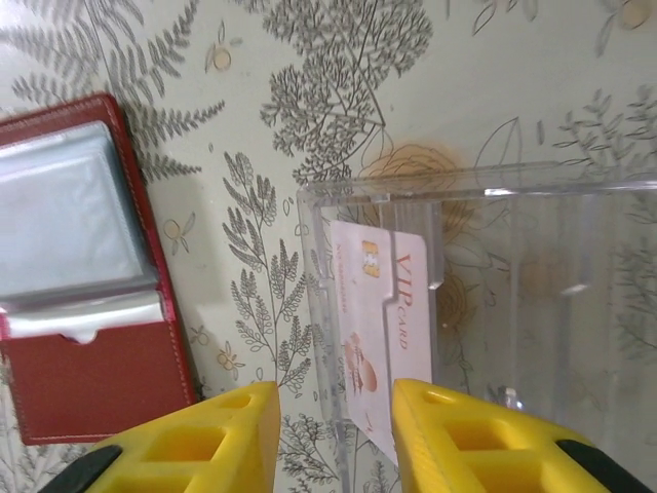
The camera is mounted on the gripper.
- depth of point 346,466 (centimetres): 18
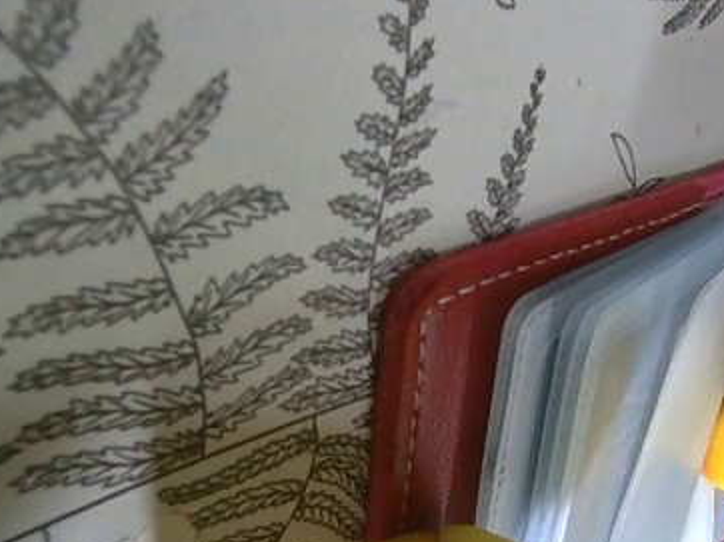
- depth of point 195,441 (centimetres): 7
